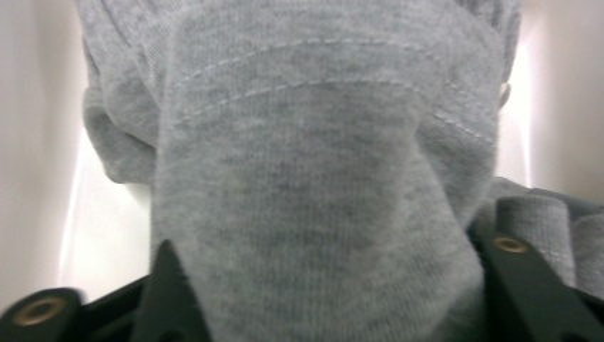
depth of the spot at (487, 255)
0.069 m

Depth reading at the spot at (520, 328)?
0.053 m

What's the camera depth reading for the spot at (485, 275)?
0.067 m

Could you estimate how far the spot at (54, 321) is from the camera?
0.057 m

